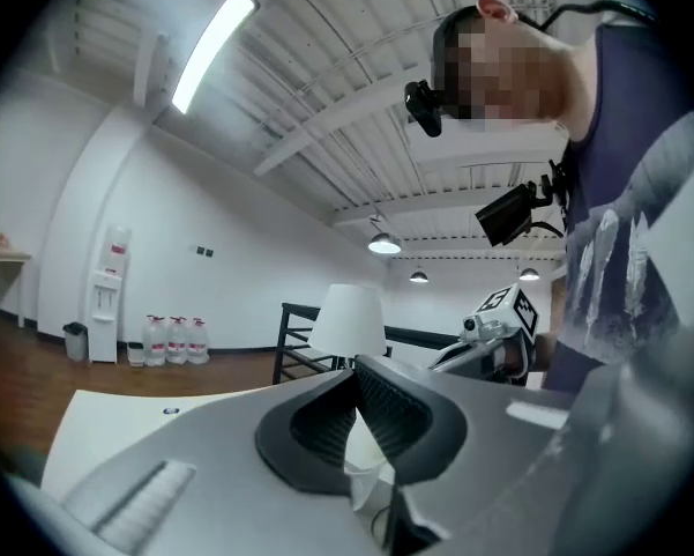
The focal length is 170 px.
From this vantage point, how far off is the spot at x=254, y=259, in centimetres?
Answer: 240.2cm
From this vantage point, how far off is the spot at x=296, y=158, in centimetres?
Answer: 215.3cm
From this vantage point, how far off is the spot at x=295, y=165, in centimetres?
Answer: 238.3cm
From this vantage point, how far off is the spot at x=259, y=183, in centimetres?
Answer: 233.4cm
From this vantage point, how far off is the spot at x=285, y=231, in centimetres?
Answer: 278.5cm
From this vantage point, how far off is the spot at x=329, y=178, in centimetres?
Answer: 261.6cm
